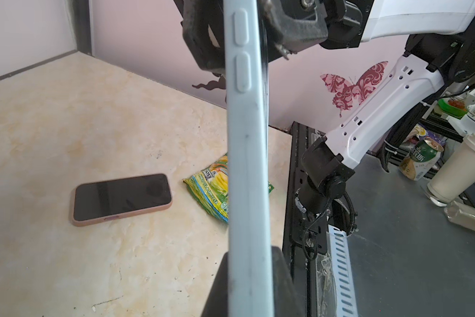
**Question:** Range to the phone at column 135, row 195? Measure in metres.
**Answer:** 0.428 m

**Question:** In the real world, how wide is the phone at column 135, row 195? Measure in metres.
**Answer:** 0.069 m

